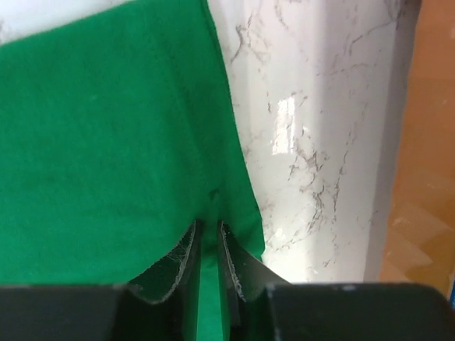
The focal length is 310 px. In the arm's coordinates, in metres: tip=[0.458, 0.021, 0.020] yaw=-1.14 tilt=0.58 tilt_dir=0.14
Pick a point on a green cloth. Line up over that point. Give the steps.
Green cloth: pixel (101, 143)
Where the gripper would land: (206, 226)
Error right in the image ≈ -0.045 m
Error up in the image ≈ 0.044 m
Image right, in the arm's axes = (cos(yaw), sin(yaw)) = (cos(-1.14), sin(-1.14)) = (0.418, -0.909)
Image up, in the arm's axes = (-sin(yaw), cos(yaw)) = (0.909, 0.418)
Move = error right × image right + error up × image up = -0.045 × (0.418, -0.909) + 0.044 × (0.909, 0.418) = (0.021, 0.059) m
Goal = tip + move = (0.458, 0.021) + (0.021, 0.059) = (0.479, 0.080) m
Distance to move = √(0.021² + 0.059²) = 0.063 m
Lined up to begin with (within 0.02 m)? 0.063 ≥ 0.02, so no
